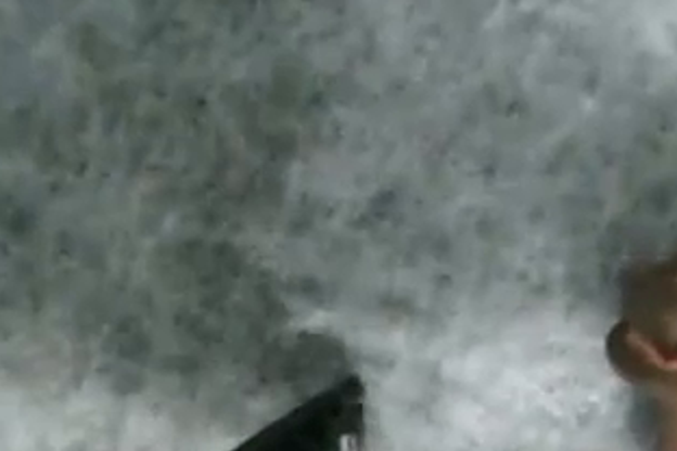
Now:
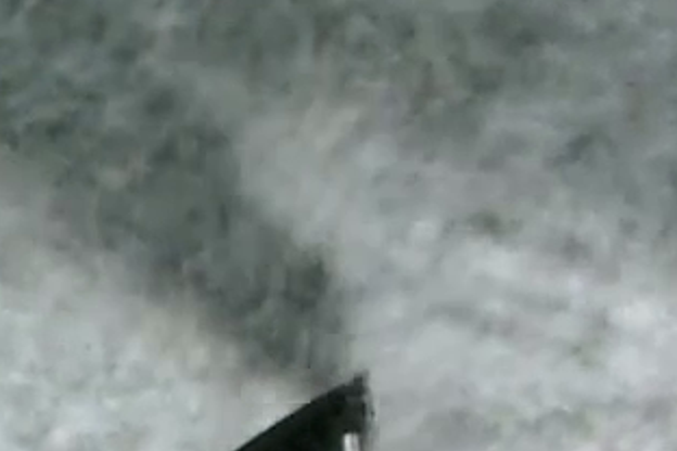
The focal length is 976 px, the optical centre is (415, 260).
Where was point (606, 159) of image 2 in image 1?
[416, 212]
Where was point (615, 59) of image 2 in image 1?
[410, 113]
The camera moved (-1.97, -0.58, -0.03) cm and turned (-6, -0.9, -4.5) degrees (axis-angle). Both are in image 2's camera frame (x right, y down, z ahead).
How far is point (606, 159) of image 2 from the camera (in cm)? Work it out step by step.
Same point in image 1: (416, 212)
Lens distortion: small
Without the rotation = (416, 212) rotated by (6, 0.9, 4.5) degrees = (439, 110)
Disparity in x = 439 - 606 = -167 px
Pixels from centre = 439 - 415 = 24 px
Depth = (focal length · move right - pixels from centre · move ahead) / disparity = (976 · (-1.97) - 24 · (-0.03)) / (-167) = (-1922.72 - (-0.72)) / (-167) = -1922 / (-167) = 11.5 cm
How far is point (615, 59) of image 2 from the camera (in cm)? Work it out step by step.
Same point in image 1: (410, 113)
Lens distortion: small
Without the rotation = (410, 113) rotated by (6, 0.9, 4.5) degrees = (441, 7)
Disparity in x = 441 - 615 = -174 px
Pixels from centre = 441 - 415 = 26 px
Depth = (focal length · move right - pixels from centre · move ahead) / disparity = (976 · (-1.97) - 26 · (-0.03)) / (-174) = (-1922.72 - (-0.78)) / (-174) = -1921.94 / (-174) = 11.0 cm
